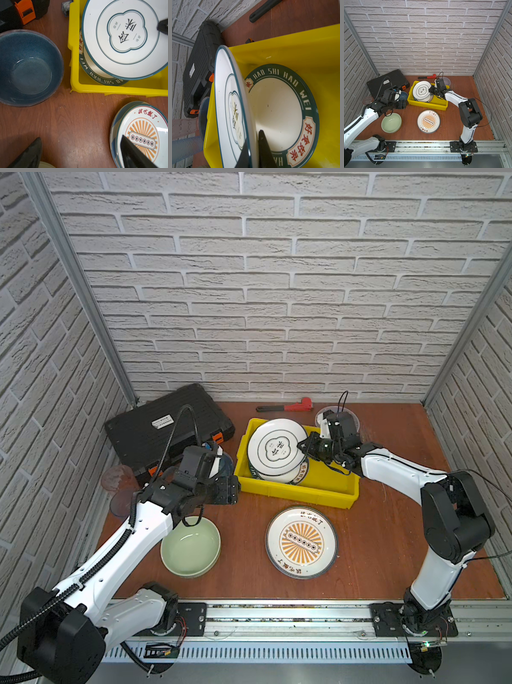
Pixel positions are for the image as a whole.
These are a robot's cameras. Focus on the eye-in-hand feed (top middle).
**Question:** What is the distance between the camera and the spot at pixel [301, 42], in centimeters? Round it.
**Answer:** 10 cm.

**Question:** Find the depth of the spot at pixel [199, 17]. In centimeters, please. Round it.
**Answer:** 42 cm.

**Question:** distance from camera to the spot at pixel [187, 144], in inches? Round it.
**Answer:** 16 in.

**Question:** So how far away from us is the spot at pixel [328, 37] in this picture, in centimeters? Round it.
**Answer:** 9 cm.

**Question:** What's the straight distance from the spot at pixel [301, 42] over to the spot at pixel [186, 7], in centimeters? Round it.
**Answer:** 50 cm.

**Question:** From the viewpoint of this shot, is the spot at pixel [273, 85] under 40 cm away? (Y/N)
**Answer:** Y.

